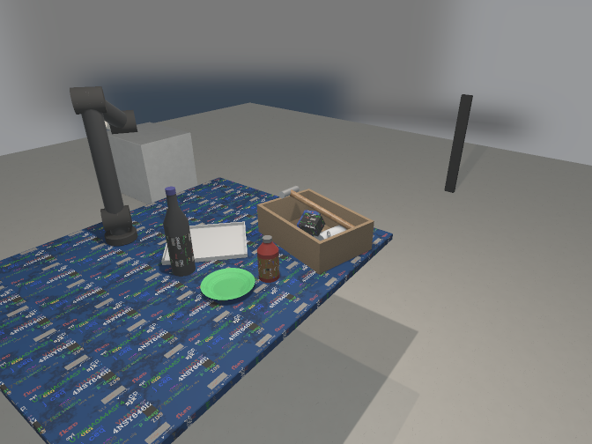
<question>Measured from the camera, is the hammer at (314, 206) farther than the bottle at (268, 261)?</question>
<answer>Yes.</answer>
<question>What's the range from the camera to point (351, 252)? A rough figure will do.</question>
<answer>1.4 meters.</answer>
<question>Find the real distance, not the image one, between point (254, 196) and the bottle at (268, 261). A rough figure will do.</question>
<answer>0.7 meters.</answer>
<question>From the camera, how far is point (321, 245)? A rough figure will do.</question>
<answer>1.3 meters.</answer>
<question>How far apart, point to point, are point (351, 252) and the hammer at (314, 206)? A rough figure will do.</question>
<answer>0.2 meters.</answer>
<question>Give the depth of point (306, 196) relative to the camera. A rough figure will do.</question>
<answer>1.7 meters.</answer>
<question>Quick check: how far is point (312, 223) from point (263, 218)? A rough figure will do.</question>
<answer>0.2 meters.</answer>
